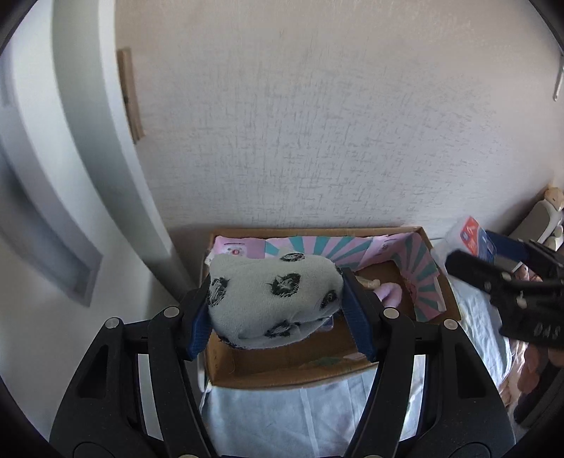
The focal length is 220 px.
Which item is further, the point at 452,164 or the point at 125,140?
the point at 452,164

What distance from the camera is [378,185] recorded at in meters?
0.224

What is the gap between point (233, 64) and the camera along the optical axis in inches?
4.12

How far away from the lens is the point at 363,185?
0.718 ft

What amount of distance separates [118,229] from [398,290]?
0.381 metres

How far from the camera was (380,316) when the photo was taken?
7.5cm

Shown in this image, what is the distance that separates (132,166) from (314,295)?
15.8 cm

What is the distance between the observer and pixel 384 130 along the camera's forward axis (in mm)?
167

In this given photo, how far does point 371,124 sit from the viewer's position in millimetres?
161

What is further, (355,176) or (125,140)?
(355,176)

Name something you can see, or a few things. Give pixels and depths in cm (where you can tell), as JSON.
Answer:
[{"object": "open cardboard box", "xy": [282, 373]}, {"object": "textured wall", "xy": [317, 123], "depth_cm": 15.3}]

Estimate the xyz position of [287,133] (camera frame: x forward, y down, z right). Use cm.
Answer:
(15.5, -7.4, 0.5)

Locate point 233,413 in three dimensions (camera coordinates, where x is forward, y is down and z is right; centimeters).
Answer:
(19.2, 22.8, -5.8)

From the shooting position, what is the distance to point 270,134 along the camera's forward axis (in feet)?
0.501

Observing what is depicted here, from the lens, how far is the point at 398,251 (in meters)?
0.333

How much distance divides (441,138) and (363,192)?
0.400 ft

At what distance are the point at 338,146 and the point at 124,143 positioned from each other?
0.174 metres

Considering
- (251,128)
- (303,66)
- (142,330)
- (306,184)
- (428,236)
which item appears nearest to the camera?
(142,330)
